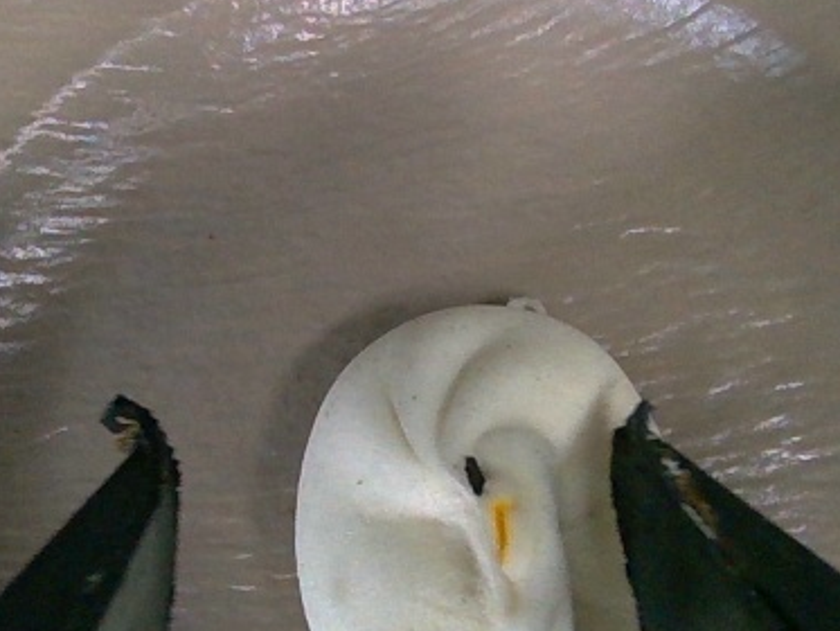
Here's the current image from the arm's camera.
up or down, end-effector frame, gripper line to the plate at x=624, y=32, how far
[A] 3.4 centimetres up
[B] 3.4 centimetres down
A

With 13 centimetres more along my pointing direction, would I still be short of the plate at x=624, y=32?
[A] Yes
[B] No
B

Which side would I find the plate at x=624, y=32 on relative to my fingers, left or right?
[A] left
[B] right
B

